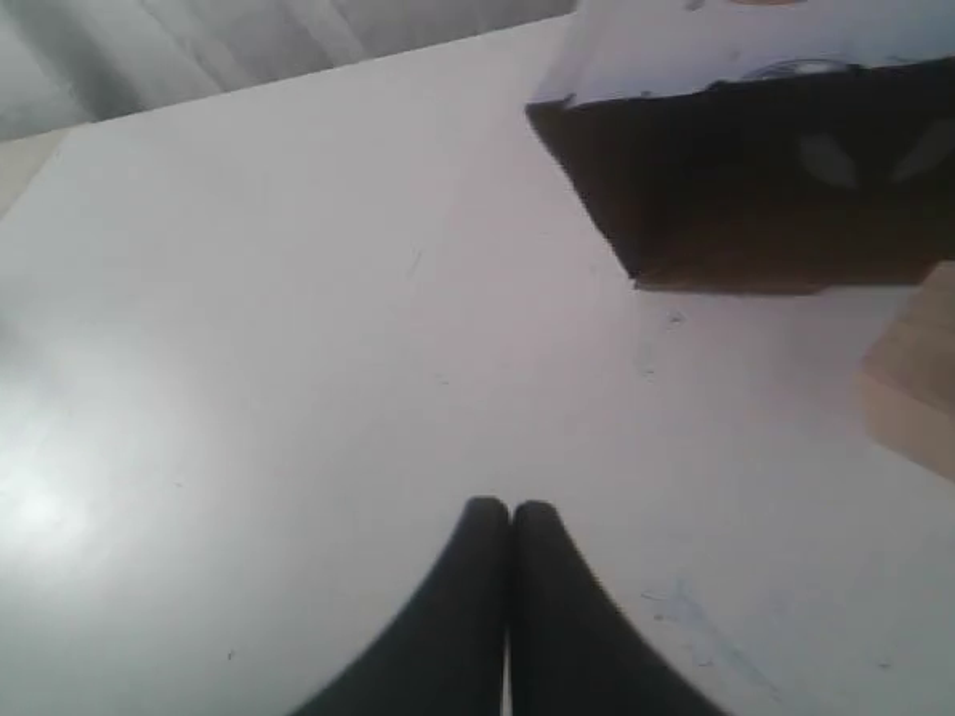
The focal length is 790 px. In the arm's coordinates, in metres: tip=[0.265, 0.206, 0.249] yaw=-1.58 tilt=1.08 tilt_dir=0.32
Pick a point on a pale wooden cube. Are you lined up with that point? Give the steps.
Pale wooden cube: at (941, 383)
Going straight down, the gripper lands: below the picture
Error right in the picture ≈ 0.074 m
Error up in the picture ≈ 0.119 m
Picture right, in the arm's axes = (cos(yaw), sin(yaw)) = (cos(-1.58), sin(-1.58)) = (-0.009, -1.000)
Picture up, in the arm's axes = (-sin(yaw), cos(yaw)) = (1.000, -0.009)
Move = error right × picture right + error up × picture up = 0.074 × (-0.009, -1.000) + 0.119 × (1.000, -0.009) = (0.118, -0.075) m
Target = tip + move = (0.265, 0.206) + (0.118, -0.075) = (0.383, 0.131) m
Length of the move = √(0.118² + (-0.075)²) = 0.140 m
Lined up (within 0.02 m)? 0.140 ≥ 0.02, so no
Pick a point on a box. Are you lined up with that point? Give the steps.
Box: at (757, 144)
Going straight down, the gripper lands: below the picture
Error right in the picture ≈ 0.030 m
Error up in the picture ≈ 0.339 m
Picture right, in the arm's axes = (cos(yaw), sin(yaw)) = (cos(-1.58), sin(-1.58)) = (-0.009, -1.000)
Picture up, in the arm's axes = (-sin(yaw), cos(yaw)) = (1.000, -0.009)
Move = error right × picture right + error up × picture up = 0.030 × (-0.009, -1.000) + 0.339 × (1.000, -0.009) = (0.339, -0.033) m
Target = tip + move = (0.265, 0.206) + (0.339, -0.033) = (0.604, 0.173) m
Length of the move = √(0.339² + (-0.033)²) = 0.341 m
Lined up (within 0.02 m)? 0.341 ≥ 0.02, so no
